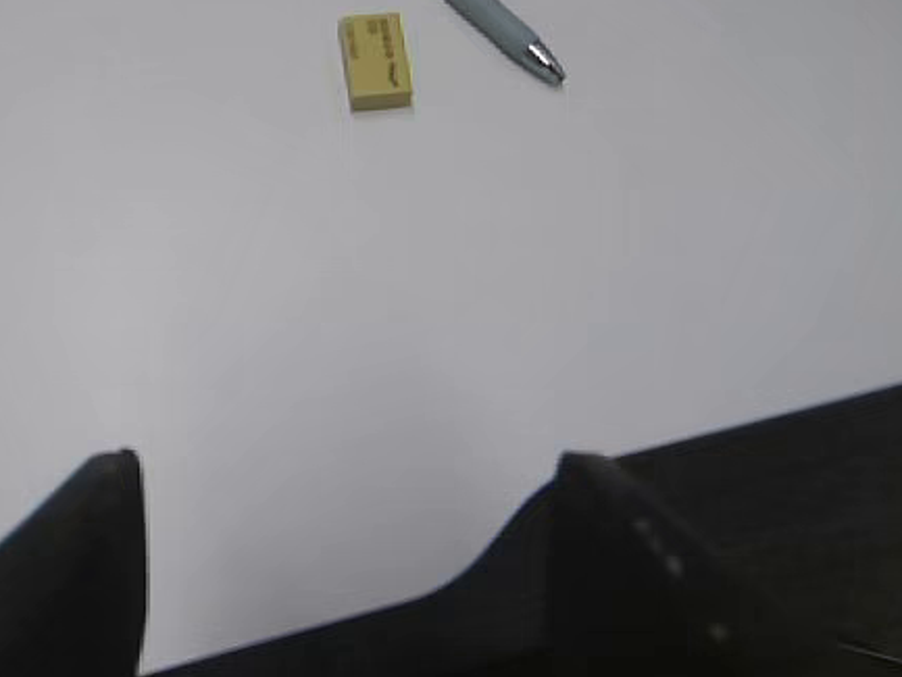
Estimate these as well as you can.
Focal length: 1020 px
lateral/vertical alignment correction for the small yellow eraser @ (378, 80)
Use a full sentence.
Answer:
For the TCP to aim directly at the small yellow eraser @ (378, 80), the required in-plane correction is 15mm right and 2mm up.
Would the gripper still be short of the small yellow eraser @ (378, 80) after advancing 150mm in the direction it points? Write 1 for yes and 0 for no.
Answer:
1
